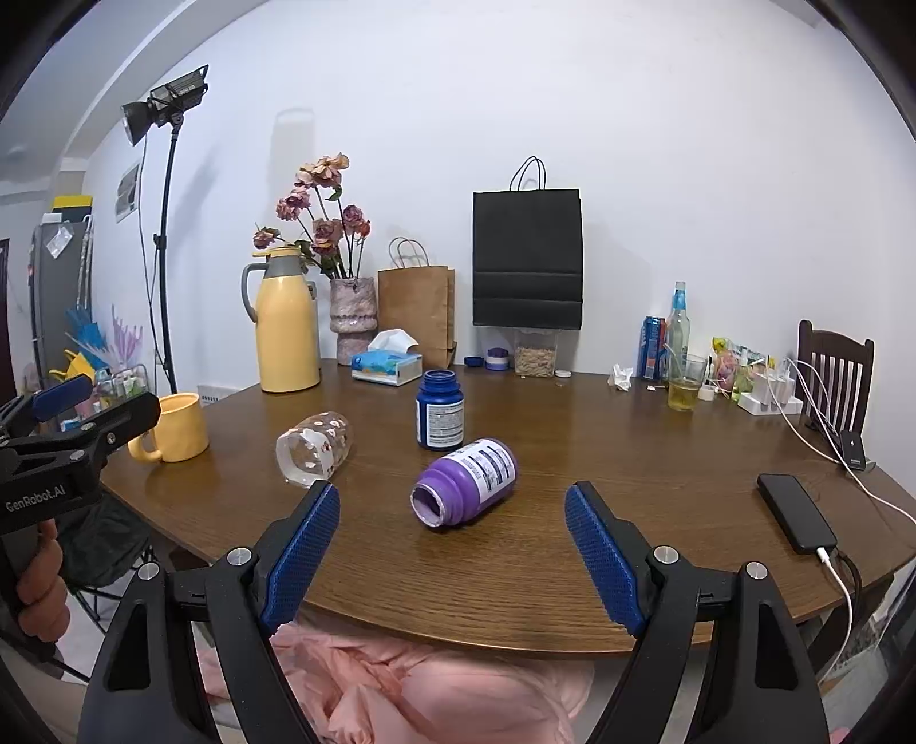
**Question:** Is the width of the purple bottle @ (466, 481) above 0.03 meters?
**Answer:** yes

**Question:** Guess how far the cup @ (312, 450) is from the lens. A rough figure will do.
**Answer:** It's about 0.35 meters away.

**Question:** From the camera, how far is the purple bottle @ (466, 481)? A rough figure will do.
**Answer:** I'd estimate 0.30 meters.

